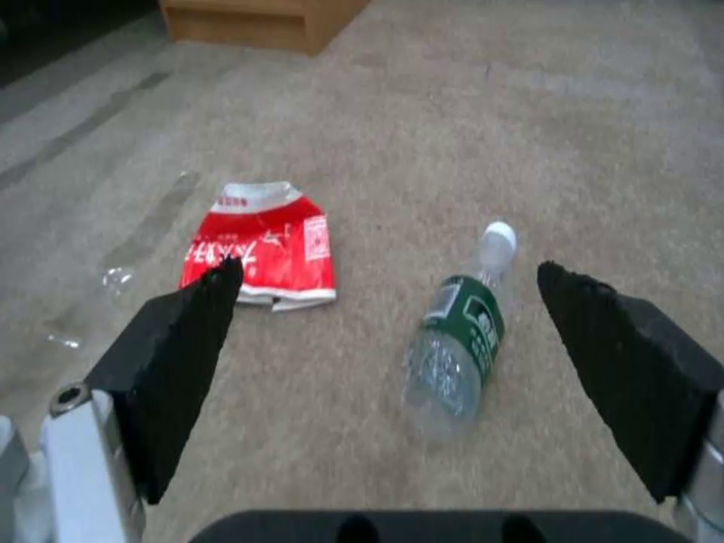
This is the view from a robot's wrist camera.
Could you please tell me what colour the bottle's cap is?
The bottle's cap is white.

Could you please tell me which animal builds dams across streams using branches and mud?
The beaver

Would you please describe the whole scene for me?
A clear plastic bottle with a green label and a crumpled red and white wrapper lie on a greyish-beige floor. The black fingers of a gripper reach in from both sides, and part of a wooden piece of furniture is visible at the top.

camera to the point at 587,210 distance pls
Round it.
approx. 41 centimetres

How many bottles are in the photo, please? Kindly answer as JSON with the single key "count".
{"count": 1}

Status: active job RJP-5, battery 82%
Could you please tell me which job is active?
The active job is RJP-5.

How far is the packet at 264,245 from me, looking through this camera? Round it.
approx. 37 centimetres

